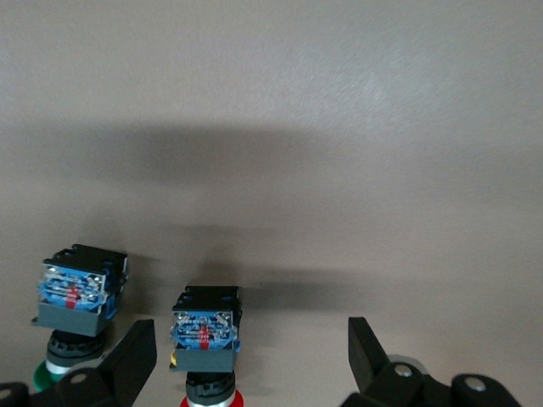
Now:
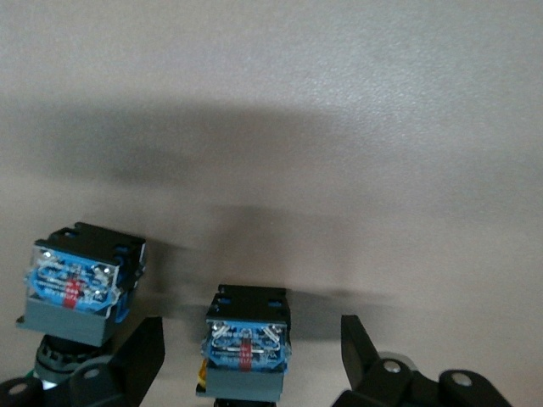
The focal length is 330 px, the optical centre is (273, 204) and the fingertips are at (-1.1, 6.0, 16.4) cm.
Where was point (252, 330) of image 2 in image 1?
[206, 317]
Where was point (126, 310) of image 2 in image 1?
[114, 310]
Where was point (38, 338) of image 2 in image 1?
[49, 333]
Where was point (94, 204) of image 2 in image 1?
[87, 230]
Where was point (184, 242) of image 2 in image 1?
[157, 254]
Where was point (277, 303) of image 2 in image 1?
[228, 297]
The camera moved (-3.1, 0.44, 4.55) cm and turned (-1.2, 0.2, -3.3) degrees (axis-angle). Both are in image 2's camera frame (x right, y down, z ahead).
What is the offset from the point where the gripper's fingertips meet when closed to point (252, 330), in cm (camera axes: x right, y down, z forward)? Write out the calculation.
In image 1: (206, 317)
Lens distortion: small
With the camera's turn undone = (206, 317) rotated by (1.2, -0.2, 3.3) degrees = (199, 305)
Disparity in x = 199 − 252 = -53 px
Pixels from centre = 199 − 273 = -74 px
Depth = (focal length × move right − pixels from centre × move ahead) / disparity = (330 × (-3.1) − (-74) × 4.55) / (-53) = (-1023 − (-336.7)) / (-53) = -686.3 / (-53) = 12.9 cm
Right of the camera = (x − centre x) × depth / focal length = (252 − 273) × 12.9 / 330 = -0.8 cm
Down from the camera = (y − centre y) × depth / focal length = (330 − 204) × 12.9 / 330 = 4.9 cm
Offset = (right, down, depth) − fingertips = (-0.8, 4.9, 12.9) − (-1.1, 6.0, 16.4) = (0.3, -1.1, -3.5) cm
If I closed now, would that point be between the fingertips? maybe
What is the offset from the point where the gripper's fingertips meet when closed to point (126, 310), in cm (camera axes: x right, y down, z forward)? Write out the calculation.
In image 1: (114, 310)
Lens distortion: small
With the camera's turn undone = (114, 310) rotated by (1.2, -0.2, 3.3) degrees = (108, 293)
Disparity in x = 108 − 126 = -18 px
Pixels from centre = 108 − 273 = -165 px
Depth = (focal length × move right − pixels from centre × move ahead) / disparity = (330 × (-3.1) − (-165) × 4.55) / (-18) = (-1023 − (-750.75)) / (-18) = -272.25 / (-18) = 15.1 cm
Right of the camera = (x − centre x) × depth / focal length = (126 − 273) × 15.1 / 330 = -6.7 cm
Down from the camera = (y − centre y) × depth / focal length = (310 − 204) × 15.1 / 330 = 4.9 cm
Offset = (right, down, depth) − fingertips = (-6.7, 4.9, 15.1) − (-1.1, 6.0, 16.4) = (-5.6, -1.1, -1.3) cm
If I closed now, would that point be between the fingertips? no
